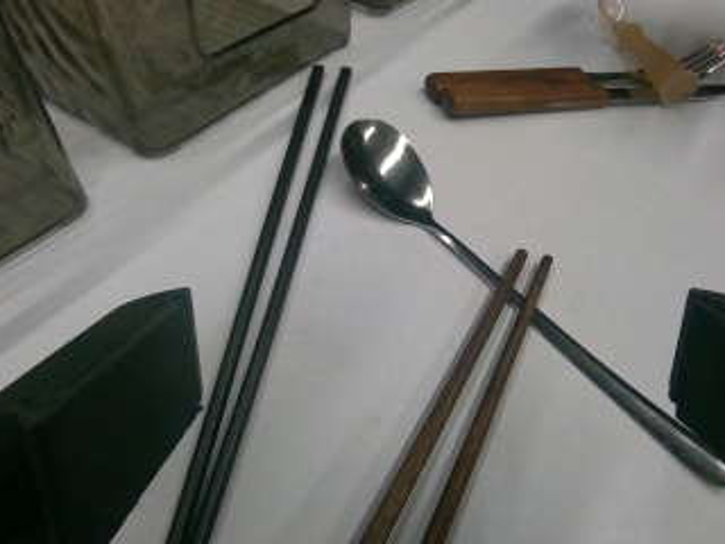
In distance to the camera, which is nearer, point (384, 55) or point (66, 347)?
point (66, 347)

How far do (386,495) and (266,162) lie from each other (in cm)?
14.8

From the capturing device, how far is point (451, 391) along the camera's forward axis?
15.1 cm

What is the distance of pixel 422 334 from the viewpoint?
169mm

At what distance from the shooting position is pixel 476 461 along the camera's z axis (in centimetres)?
14.2

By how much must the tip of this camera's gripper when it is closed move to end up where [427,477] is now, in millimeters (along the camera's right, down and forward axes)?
(2, 51, 26)

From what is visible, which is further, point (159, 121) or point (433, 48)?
point (433, 48)

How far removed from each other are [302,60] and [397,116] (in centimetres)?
6.1

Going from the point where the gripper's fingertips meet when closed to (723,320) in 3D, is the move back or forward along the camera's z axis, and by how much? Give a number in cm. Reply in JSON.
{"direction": "back", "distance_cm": 4.5}

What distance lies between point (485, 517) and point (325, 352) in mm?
68

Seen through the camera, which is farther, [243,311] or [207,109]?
[207,109]

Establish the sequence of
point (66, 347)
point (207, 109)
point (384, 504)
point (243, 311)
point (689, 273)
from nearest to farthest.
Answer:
point (66, 347)
point (384, 504)
point (243, 311)
point (689, 273)
point (207, 109)

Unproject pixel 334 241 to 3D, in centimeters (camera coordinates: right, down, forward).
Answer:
(-1.1, -1.2, 19.3)

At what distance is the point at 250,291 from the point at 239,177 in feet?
0.207

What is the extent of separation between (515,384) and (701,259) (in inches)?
4.42

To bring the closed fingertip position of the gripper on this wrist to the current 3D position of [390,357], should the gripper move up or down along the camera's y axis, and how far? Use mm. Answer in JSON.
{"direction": "down", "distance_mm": 21}

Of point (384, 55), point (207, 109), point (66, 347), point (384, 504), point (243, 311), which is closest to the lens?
point (66, 347)

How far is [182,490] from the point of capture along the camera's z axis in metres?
0.133

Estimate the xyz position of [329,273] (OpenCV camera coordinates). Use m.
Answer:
(-0.012, 0.000, 0.183)

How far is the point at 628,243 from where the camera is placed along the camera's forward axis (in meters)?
0.204

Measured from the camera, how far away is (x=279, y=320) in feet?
0.553

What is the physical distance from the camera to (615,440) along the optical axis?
149 millimetres

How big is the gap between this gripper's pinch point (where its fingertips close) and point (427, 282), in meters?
0.072

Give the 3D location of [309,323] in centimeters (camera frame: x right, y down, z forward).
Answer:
(-1.8, 1.7, 16.9)

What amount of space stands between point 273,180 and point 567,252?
0.419 ft

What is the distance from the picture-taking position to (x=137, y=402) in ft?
0.239

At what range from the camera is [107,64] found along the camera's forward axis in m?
0.186
